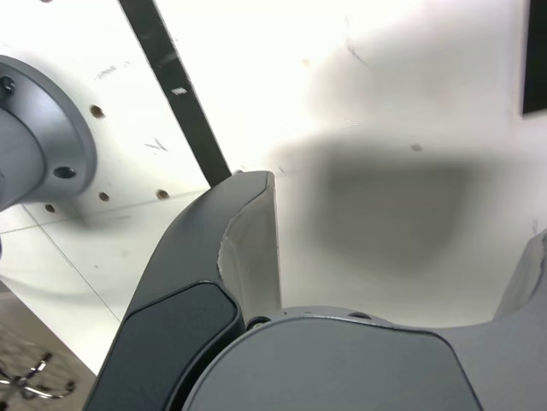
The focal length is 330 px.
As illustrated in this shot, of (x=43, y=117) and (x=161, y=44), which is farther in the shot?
(x=43, y=117)

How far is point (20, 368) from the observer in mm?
2163

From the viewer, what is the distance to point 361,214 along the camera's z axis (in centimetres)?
22.7

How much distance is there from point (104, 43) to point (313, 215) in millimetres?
167

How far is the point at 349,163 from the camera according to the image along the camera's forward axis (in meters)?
0.21

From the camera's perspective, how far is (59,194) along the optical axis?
244 mm

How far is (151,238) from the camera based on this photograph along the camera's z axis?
0.902ft

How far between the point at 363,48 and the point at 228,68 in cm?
7.4

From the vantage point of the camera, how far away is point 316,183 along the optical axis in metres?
0.22

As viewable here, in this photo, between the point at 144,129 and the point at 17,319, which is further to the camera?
the point at 17,319

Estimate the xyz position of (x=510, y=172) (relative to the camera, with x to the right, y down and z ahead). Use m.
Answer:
(0.140, -0.020, 0.193)

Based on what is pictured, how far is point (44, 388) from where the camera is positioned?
2.27m

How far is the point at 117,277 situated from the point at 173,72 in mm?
207

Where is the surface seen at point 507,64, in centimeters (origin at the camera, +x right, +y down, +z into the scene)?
(11.7, -7.0, 16.3)

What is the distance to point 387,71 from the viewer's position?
17.5 centimetres

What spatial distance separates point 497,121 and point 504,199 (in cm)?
5.2

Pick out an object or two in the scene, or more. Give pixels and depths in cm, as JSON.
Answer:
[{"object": "strip", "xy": [174, 90], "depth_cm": 20.1}]
